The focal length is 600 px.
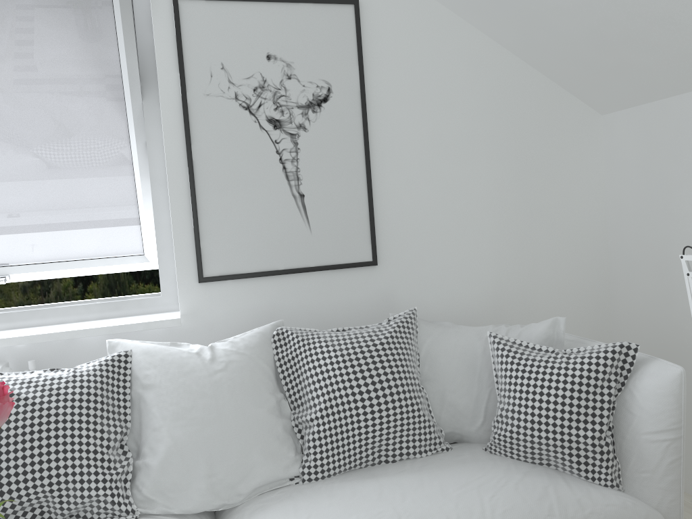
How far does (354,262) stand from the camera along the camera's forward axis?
2447 millimetres

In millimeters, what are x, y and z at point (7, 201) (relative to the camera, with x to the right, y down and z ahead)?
(-1365, -236, 2418)

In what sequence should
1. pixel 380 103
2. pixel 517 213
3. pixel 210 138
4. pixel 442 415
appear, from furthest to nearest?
pixel 517 213, pixel 380 103, pixel 210 138, pixel 442 415

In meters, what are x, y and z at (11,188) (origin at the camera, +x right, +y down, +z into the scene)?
(-1.34, -0.28, 2.39)

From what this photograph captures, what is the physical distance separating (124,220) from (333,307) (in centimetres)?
100

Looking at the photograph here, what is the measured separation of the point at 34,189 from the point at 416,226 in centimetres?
157

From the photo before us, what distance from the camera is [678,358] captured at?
97.2 inches

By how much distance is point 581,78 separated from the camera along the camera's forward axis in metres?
2.55

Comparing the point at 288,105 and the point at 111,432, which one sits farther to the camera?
the point at 288,105

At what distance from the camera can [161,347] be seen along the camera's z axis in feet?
6.34

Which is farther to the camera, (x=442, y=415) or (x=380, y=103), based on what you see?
(x=380, y=103)

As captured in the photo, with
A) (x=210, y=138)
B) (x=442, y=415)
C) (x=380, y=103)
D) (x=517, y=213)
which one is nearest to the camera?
(x=442, y=415)

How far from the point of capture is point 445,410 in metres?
2.03

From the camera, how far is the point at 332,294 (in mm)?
2436

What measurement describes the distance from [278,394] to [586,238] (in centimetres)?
166

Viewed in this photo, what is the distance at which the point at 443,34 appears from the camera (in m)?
2.52

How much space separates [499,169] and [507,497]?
145cm

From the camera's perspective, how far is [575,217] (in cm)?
275

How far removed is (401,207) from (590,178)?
37.3 inches

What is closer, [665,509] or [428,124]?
[665,509]

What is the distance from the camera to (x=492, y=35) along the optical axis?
2.56m

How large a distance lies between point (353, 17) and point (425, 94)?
1.40ft

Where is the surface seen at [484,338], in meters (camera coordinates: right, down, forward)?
(0.48, 0.27, 2.09)
